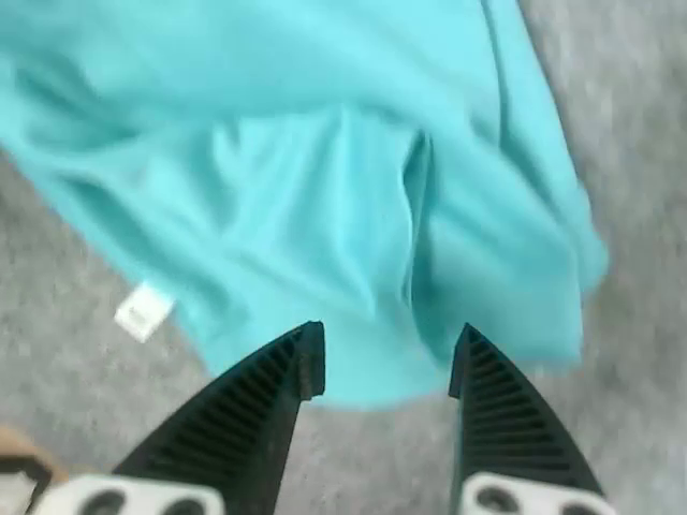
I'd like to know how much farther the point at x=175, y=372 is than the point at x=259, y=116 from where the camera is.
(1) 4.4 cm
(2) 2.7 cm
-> (1)
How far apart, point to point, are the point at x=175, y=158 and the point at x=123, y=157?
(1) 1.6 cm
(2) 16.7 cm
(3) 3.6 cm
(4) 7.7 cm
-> (1)
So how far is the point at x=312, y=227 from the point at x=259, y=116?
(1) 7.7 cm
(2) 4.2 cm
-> (2)
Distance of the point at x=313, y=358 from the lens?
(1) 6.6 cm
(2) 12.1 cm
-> (2)
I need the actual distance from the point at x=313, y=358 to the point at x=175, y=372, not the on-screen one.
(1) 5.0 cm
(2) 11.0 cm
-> (2)
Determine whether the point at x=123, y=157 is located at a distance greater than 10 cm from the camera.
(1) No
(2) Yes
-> (2)
